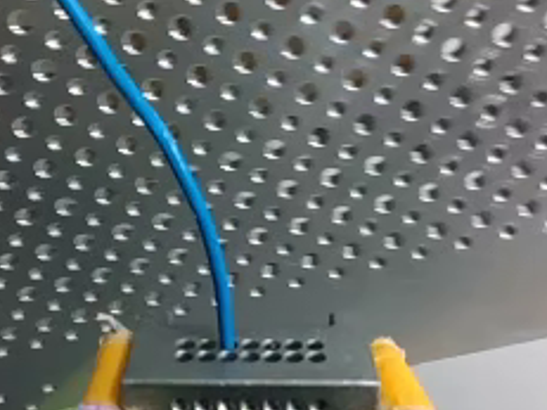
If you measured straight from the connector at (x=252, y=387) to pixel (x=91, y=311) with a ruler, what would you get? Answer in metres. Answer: 0.262 m
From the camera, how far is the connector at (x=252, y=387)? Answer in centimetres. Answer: 10.8 cm
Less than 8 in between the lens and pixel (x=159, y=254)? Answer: no
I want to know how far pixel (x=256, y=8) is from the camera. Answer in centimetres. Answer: 28.3 cm
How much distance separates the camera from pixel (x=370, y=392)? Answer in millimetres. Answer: 109 mm
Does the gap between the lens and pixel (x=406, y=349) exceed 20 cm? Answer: yes
